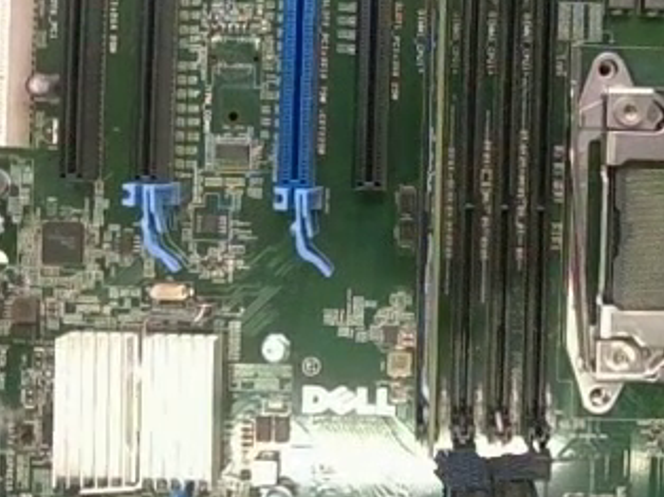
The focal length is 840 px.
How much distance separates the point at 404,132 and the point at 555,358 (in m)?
0.079

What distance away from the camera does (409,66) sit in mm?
238

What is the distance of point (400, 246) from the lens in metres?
0.242

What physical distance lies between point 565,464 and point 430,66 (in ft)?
0.401

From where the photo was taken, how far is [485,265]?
23.8 centimetres

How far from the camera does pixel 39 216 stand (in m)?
0.253

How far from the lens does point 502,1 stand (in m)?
0.231

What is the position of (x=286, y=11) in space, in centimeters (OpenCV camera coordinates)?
(-1.3, -6.7, 23.3)

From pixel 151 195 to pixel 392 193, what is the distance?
66 millimetres

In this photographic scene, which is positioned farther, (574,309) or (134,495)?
(134,495)

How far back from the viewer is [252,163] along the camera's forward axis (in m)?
0.245

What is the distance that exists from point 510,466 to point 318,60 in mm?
140

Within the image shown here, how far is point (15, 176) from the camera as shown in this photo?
0.253 meters

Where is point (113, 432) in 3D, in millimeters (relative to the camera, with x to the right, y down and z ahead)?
(-60, 51, 247)

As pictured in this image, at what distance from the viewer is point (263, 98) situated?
24.3 cm

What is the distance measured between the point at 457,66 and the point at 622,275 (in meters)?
0.077

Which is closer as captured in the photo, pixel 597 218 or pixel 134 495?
pixel 597 218

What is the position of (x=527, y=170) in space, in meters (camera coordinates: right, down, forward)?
(0.056, -0.022, 0.235)

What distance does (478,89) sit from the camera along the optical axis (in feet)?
0.766

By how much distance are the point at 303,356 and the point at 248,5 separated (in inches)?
4.05
